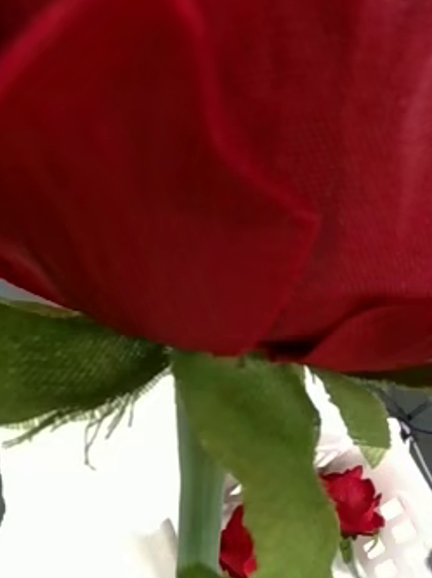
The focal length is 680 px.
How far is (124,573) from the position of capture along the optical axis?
20.45 inches

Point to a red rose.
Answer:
(217,40)

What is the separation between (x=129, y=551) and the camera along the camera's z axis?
0.539 metres

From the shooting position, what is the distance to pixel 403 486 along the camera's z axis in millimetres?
701

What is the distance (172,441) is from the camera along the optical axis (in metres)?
0.664

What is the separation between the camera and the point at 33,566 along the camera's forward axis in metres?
0.473
